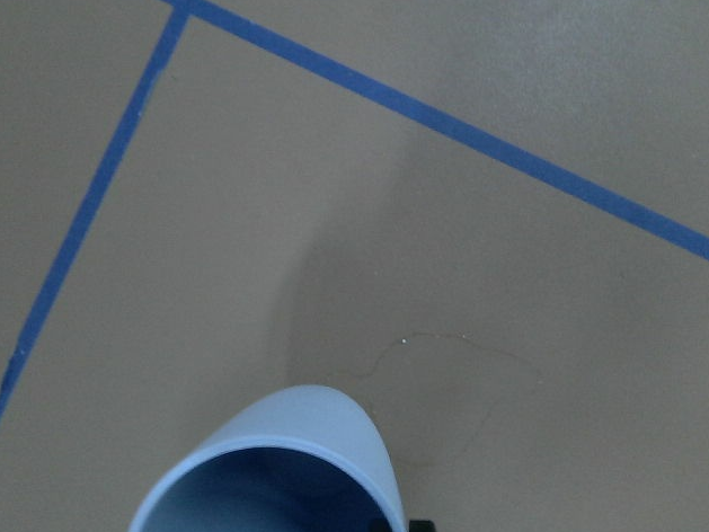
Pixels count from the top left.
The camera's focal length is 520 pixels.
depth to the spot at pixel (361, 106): 10.5 inches
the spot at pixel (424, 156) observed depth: 10.5 inches
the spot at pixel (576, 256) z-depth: 10.2 inches
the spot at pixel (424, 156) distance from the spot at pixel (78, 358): 8.4 inches
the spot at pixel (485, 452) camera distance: 10.4 inches
